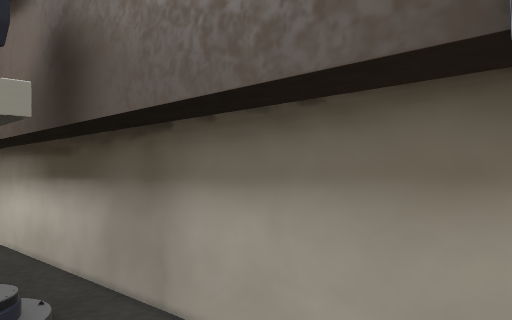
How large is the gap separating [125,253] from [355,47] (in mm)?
1523

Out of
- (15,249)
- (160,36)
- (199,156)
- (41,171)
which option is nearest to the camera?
(160,36)

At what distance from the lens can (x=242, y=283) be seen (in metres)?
1.301

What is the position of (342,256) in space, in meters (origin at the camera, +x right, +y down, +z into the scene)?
(0.237, 0.264, 1.047)

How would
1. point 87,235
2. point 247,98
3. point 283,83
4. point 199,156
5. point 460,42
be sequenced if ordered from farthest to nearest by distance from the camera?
point 87,235, point 199,156, point 247,98, point 283,83, point 460,42

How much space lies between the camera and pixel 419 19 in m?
0.620

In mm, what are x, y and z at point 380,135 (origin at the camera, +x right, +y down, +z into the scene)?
(317, -62, 976)

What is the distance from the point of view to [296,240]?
1.151m

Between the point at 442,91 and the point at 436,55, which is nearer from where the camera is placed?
the point at 436,55

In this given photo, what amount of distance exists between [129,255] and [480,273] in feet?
4.796

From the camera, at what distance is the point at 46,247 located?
8.140 feet

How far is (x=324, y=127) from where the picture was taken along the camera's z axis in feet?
3.564

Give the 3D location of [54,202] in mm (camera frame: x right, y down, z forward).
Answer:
(-1260, 266, 2394)

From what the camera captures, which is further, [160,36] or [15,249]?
[15,249]

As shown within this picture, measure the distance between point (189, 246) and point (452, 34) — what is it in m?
1.191

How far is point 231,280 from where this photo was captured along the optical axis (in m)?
1.337

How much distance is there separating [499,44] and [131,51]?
1.003m

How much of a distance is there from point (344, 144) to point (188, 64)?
0.472 m

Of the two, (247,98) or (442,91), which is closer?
(442,91)

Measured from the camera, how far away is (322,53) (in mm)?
742

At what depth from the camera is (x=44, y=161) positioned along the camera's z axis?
250.7 cm

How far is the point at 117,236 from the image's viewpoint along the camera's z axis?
1.868m

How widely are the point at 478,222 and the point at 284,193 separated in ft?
1.739
